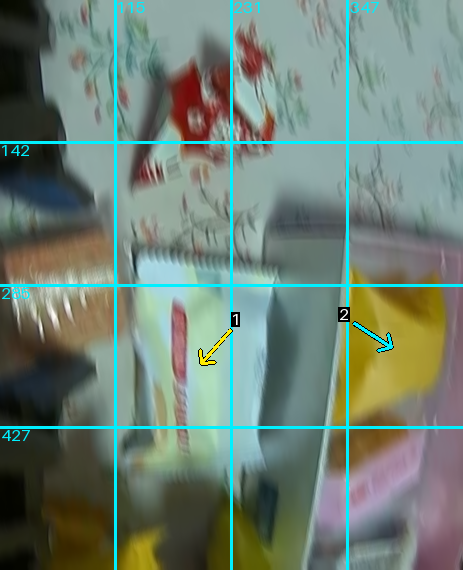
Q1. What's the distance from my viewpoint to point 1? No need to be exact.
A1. That's 185 millimetres.

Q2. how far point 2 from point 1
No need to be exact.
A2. Looks like 85 millimetres.

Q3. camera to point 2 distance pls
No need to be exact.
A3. Around 208 millimetres.

